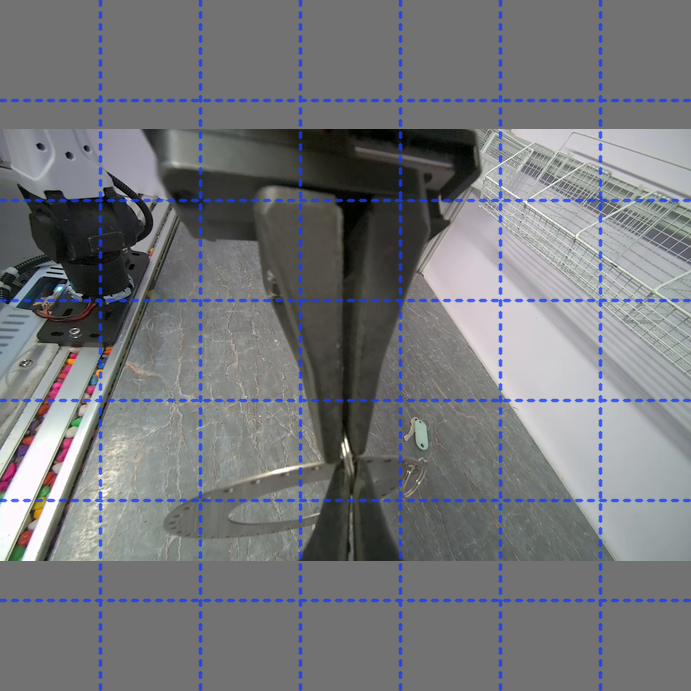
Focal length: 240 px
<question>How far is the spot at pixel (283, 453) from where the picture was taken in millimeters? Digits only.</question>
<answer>315</answer>
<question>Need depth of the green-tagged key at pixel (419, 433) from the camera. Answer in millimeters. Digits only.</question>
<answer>409</answer>
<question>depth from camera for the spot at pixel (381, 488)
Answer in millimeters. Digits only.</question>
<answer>131</answer>
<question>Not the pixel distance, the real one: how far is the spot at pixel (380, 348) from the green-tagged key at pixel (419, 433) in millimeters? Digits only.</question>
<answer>376</answer>
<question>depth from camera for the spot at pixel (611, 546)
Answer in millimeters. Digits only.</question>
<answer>401</answer>
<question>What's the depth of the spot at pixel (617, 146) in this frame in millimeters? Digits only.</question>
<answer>426</answer>
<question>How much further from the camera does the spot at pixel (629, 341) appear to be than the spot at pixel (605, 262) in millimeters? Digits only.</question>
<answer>93</answer>
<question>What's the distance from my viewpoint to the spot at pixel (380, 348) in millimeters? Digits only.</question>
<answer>80</answer>
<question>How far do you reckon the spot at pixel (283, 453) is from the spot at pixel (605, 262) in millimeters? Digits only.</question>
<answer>492</answer>
